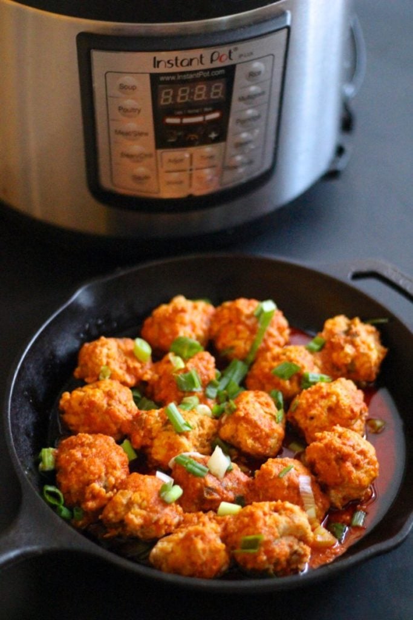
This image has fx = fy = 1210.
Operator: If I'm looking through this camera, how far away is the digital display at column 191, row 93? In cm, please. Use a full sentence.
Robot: The camera sees the digital display at column 191, row 93 at a depth of 95 centimeters.
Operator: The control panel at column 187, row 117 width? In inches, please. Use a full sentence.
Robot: The width of the control panel at column 187, row 117 is 6 inches.
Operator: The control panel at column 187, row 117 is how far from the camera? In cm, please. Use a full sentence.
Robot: The distance from the camera to the control panel at column 187, row 117 is 97 centimeters.
